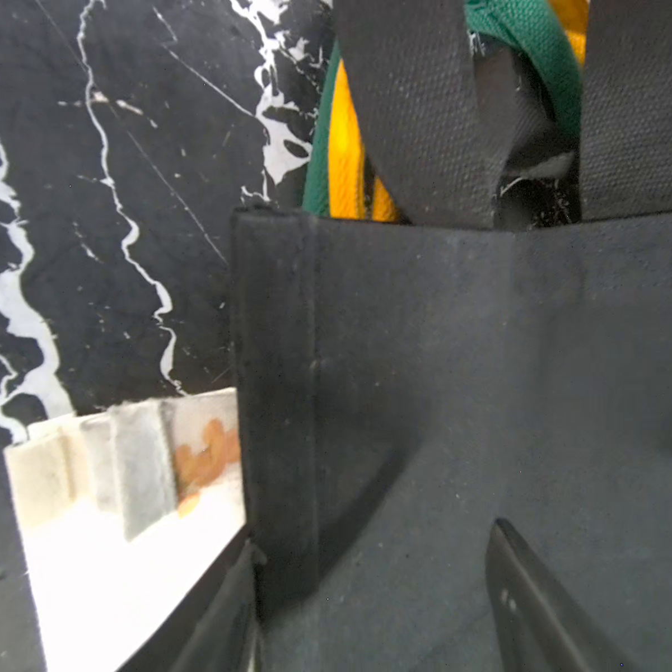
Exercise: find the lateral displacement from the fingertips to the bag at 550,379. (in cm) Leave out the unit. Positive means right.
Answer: +6.1
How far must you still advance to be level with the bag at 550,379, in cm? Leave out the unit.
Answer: 5.1
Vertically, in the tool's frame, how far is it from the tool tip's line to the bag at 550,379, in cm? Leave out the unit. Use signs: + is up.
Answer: +1.1
